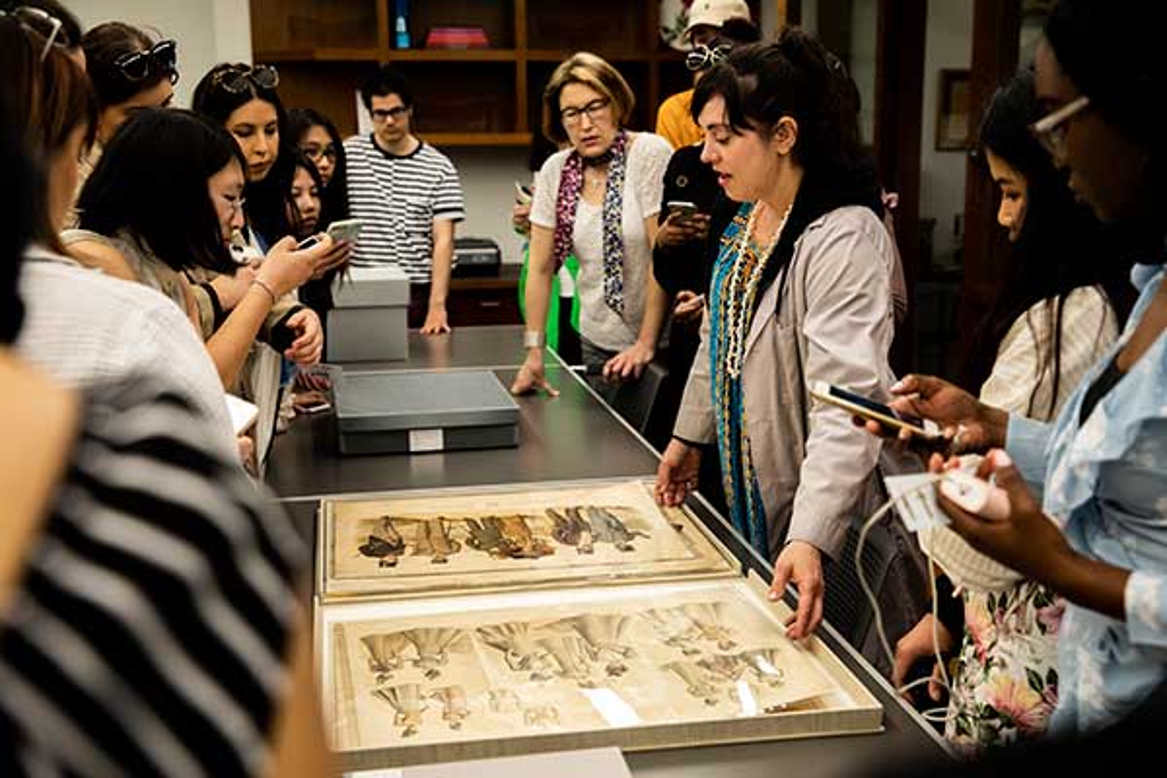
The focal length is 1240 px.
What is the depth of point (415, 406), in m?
2.555
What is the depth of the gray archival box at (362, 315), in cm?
360.5
